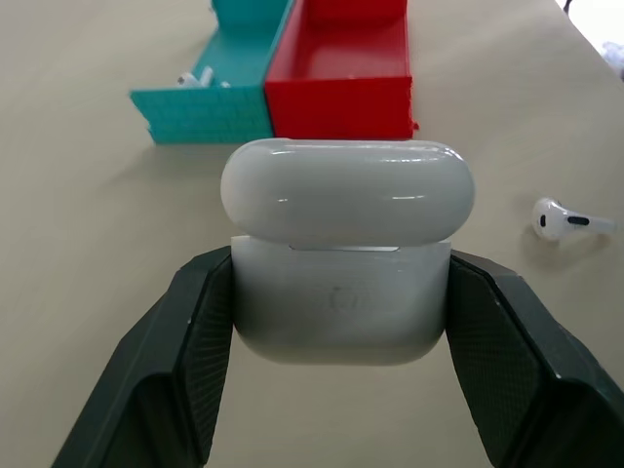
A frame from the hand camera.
What's the range from the camera to the case at column 345, row 244? Measure in metres. Answer: The camera is 0.08 meters from the case at column 345, row 244.
Estimate the real-world distance between the earbud at column 570, row 219 and point column 265, row 131. Measure in metres. Answer: They're about 0.20 meters apart.
Tell me how far into the scene the earbud at column 570, row 219 sits, measured from the camera. Measure in metres. Answer: Roughly 0.21 meters.
For this image, is the camera closer to point column 524, row 429 or not, when compared with point column 258, row 252? Write 1 for yes and 0 for no. Answer: 1
